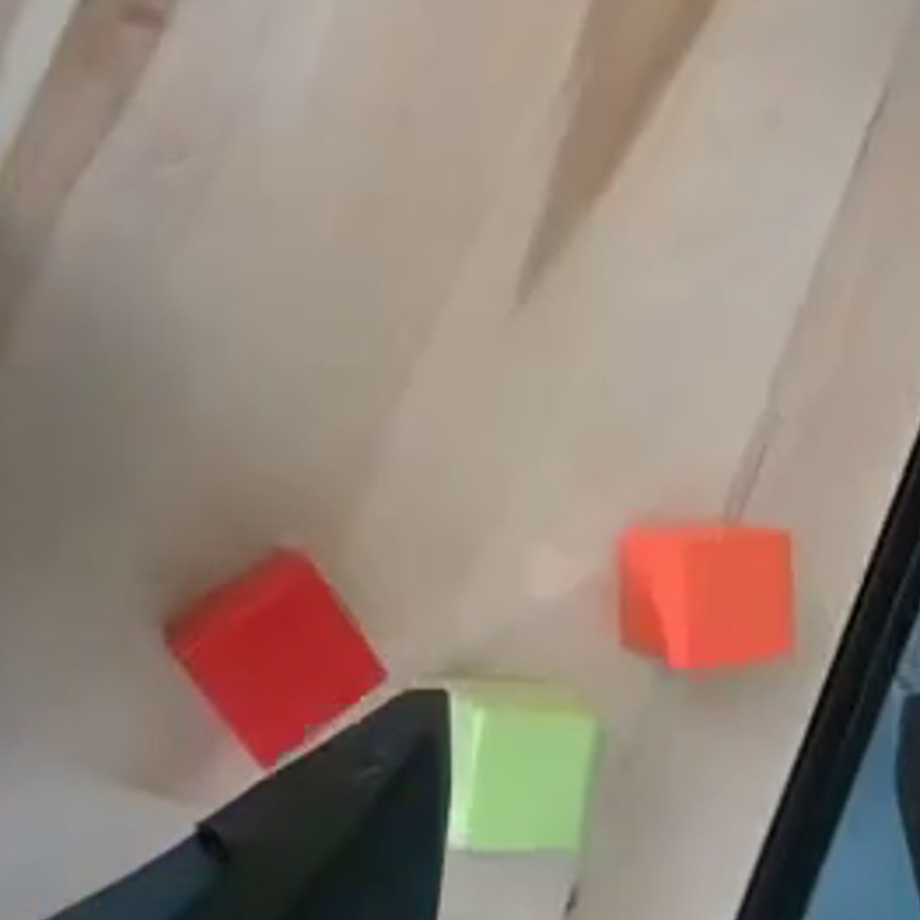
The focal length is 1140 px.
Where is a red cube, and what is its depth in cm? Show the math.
Position in the image: (278, 652)
Edge pixels: (210, 701), (341, 603)
Size in pixels = sqrt((341 - 210)^2 + (701 - 603)^2) = 164 px
Physical size ≈ 3.1 cm
Depth = focal length * physical size / size in pixels = 1140 * 3.1 / 164 = 21.5 cm
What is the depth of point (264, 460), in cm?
23.9
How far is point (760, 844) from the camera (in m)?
0.308
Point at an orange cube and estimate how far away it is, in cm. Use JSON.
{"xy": [711, 596], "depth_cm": 25.9}
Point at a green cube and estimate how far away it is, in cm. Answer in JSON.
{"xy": [519, 771], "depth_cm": 23.9}
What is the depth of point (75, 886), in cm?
23.4
